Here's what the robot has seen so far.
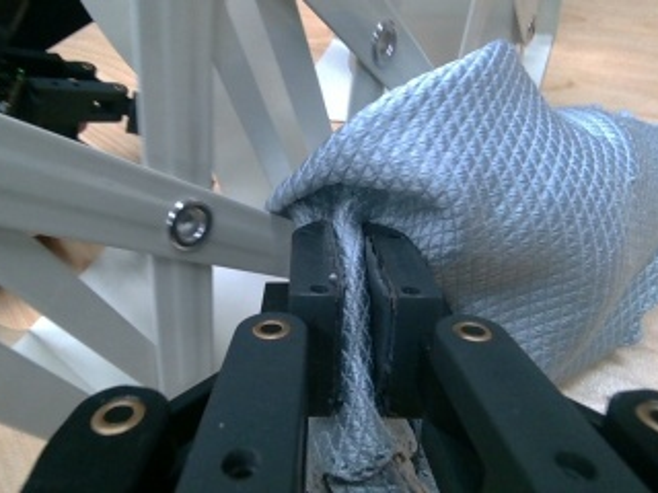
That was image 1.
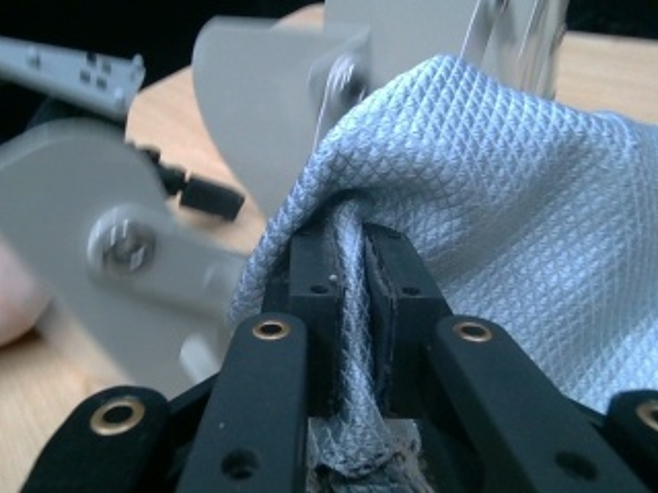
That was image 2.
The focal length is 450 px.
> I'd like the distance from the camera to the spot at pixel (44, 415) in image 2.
I'd estimate 0.225 meters.
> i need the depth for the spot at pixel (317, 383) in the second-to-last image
0.080 meters.
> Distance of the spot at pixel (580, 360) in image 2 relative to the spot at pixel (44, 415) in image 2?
The distance is about 0.246 meters.
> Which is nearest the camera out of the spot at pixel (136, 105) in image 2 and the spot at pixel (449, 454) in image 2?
That would be the spot at pixel (449, 454) in image 2.
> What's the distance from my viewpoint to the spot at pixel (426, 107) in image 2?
It's about 0.097 meters away.
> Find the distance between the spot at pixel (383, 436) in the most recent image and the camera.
Estimated at 0.079 meters.
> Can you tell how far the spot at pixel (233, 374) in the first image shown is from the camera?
0.061 meters, roughly.
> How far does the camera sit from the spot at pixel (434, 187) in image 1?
It's about 0.093 meters away.
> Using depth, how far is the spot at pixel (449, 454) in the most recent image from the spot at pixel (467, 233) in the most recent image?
0.051 meters or so.
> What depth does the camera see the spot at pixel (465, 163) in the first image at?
I'd estimate 0.095 meters.
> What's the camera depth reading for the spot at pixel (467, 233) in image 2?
Somewhere near 0.103 meters.
